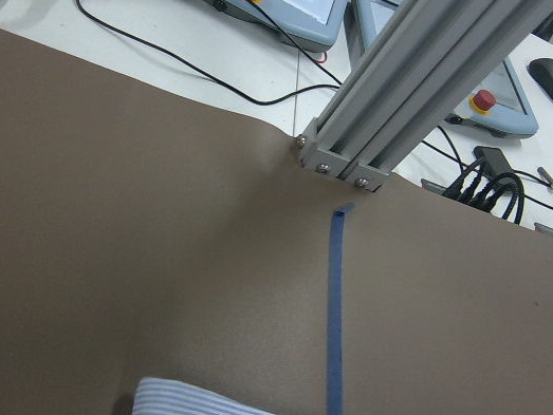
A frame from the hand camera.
(1) Is pixel (x=352, y=354) nearer to the camera than pixel (x=520, y=139), or the other way round?
Solution: Pixel (x=352, y=354).
(2) How far away from the viewer does the aluminium post at (x=446, y=62) sit in centimetres?
Solution: 28.2 cm.
(3) Would you say pixel (x=275, y=190) or pixel (x=363, y=393) is farther from the camera?
Solution: Pixel (x=275, y=190).
(4) Give me the range from the camera to pixel (x=431, y=187). Report lengths in centimetres.
Solution: 55.5 cm.
(5) What distance is pixel (x=244, y=248) from the camera at in centimetres?
Solution: 29.8 cm.
(6) I want to know how far pixel (x=454, y=177) is from the camera. Report lengths in centimetres.
Solution: 60.0 cm.
(7) What is the distance between pixel (x=244, y=248) and the aluminium post at (x=446, y=62), measured point to point in centimetres?
Solution: 16.1 cm.
